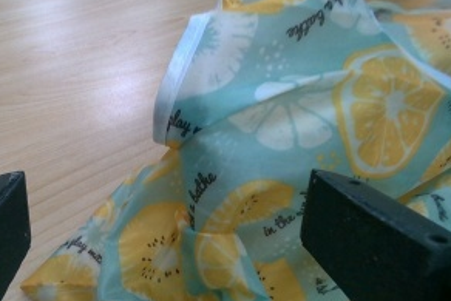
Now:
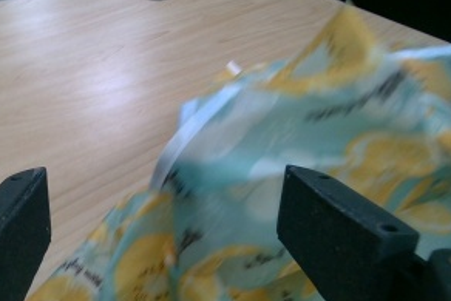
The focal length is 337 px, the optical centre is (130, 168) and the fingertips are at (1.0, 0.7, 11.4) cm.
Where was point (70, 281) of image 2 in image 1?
[72, 260]
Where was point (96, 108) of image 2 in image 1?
[106, 90]
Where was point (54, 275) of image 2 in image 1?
[55, 254]
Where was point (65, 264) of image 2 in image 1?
[67, 243]
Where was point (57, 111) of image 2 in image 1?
[65, 92]
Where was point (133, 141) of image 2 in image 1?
[144, 122]
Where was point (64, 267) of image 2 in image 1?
[66, 246]
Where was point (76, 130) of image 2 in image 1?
[84, 111]
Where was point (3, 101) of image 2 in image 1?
[10, 81]
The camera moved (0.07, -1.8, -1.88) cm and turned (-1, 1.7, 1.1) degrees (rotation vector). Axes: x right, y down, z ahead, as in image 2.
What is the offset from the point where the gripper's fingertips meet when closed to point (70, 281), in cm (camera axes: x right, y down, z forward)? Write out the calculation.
In image 1: (72, 260)
Lens distortion: small
Corrected for the turn = (72, 260) rotated by (1, -1.7, -1.1) degrees = (64, 255)
Shift in y = 255 - 281 = -26 px
Pixels from centre = 255 - 168 = 87 px
Depth = (focal length × move down - pixels from centre × move ahead) / shift = (337 × (-1.8) - 87 × (-1.88)) / (-26) = (-606.6 - (-163.56)) / (-26) = -443.04 / (-26) = 17.0 cm
Right of the camera = (x - centre x) × depth / focal length = (70 - 130) × 17.0 / 337 = -3.0 cm
Down from the camera = (y - centre y) × depth / focal length = (281 - 168) × 17.0 / 337 = 5.7 cm
From the fingertips = (right, down, depth) - fingertips = (-3.0, 5.7, 17.0) - (1.0, 0.7, 11.4) = (-4.0, 5.0, 5.6) cm
If I closed now, would that point be between the fingertips? no
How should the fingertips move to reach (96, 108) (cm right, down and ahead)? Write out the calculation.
In image 1: (106, 90)
Lens distortion: small
Corrected for the turn = (106, 90) rotated by (1, -1.7, -1.1) degrees = (94, 84)
Shift in y = 84 - 108 = -24 px
Pixels from centre = 84 - 168 = -84 px
Depth = (focal length × move down - pixels from centre × move ahead) / shift = (337 × (-1.8) - (-84) × (-1.88)) / (-24) = (-606.6 - 157.92) / (-24) = -764.52 / (-24) = 31.9 cm
Right of the camera = (x - centre x) × depth / focal length = (96 - 130) × 31.9 / 337 = -3.2 cm
Down from the camera = (y - centre y) × depth / focal length = (108 - 168) × 31.9 / 337 = -5.7 cm
From the fingertips = (right, down, depth) - fingertips = (-3.2, -5.7, 31.9) - (1.0, 0.7, 11.4) = (-4.2, -6.4, 20.5) cm
If I closed now, would that point be between the fingertips? no
